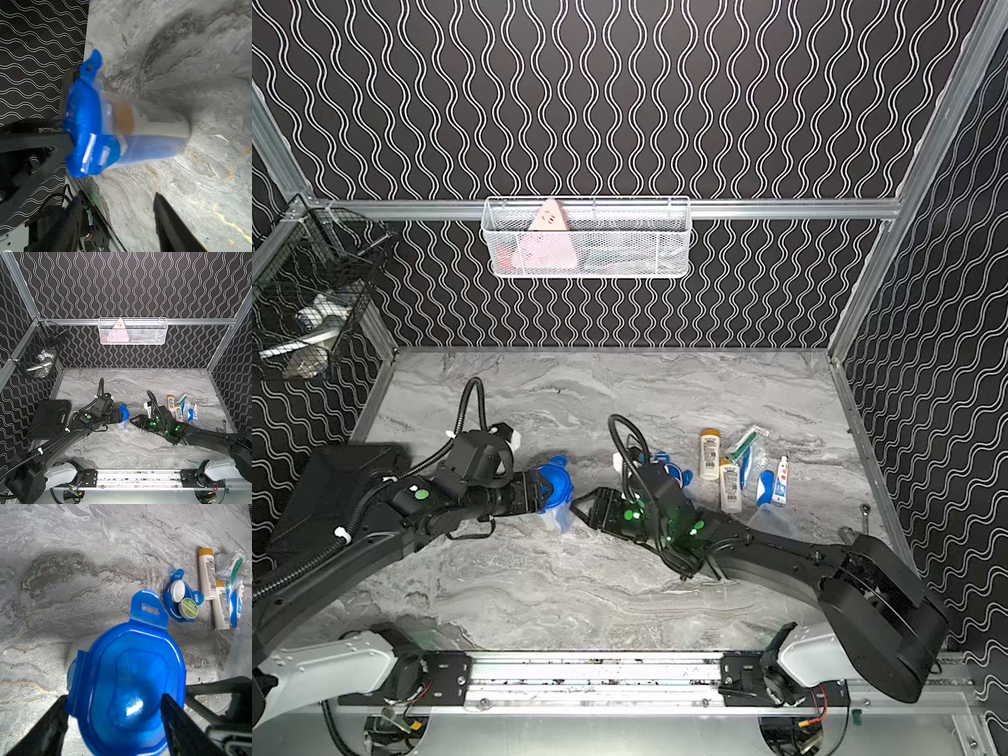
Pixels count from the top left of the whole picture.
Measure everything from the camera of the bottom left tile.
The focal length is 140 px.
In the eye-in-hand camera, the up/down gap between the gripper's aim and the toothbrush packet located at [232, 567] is 1.8 inches up.
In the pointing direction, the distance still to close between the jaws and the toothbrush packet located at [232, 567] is 12.6 inches.
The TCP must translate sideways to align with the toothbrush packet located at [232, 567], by 11.9 inches to the right.
